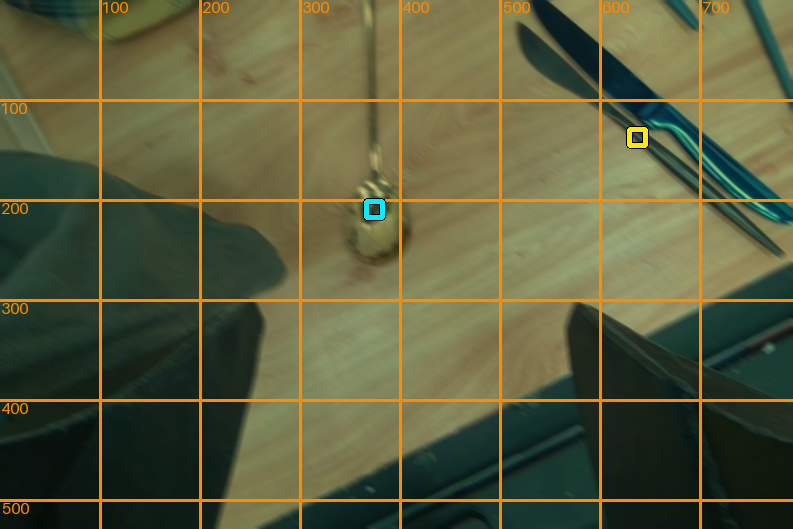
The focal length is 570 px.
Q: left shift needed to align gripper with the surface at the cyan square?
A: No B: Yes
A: B
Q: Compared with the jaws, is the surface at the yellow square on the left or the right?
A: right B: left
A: A
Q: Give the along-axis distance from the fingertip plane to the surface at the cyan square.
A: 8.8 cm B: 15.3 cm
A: B
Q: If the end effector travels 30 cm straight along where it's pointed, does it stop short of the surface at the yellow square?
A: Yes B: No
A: B
